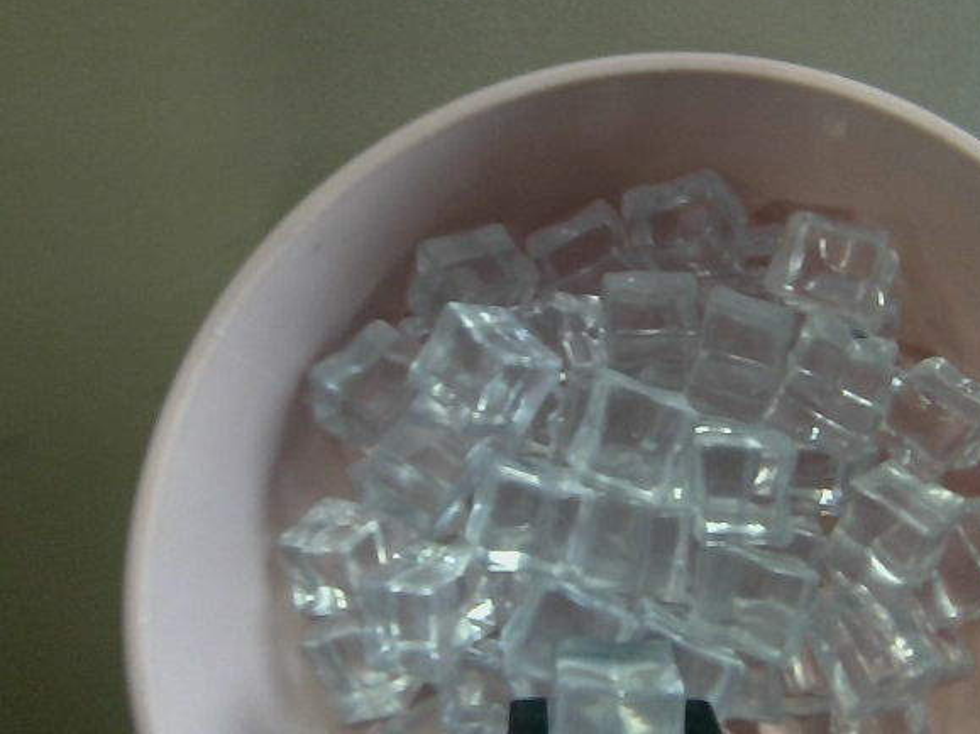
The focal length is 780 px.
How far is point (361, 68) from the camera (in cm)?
23.8
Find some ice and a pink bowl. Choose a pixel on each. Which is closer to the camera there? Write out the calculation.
Ice: at (615, 687), depth ≈ 13.4 cm
Pink bowl: at (535, 142), depth ≈ 16.0 cm
Comparison: 13.4 < 16.0
Answer: ice
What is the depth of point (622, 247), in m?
0.189
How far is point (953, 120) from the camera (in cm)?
24.6
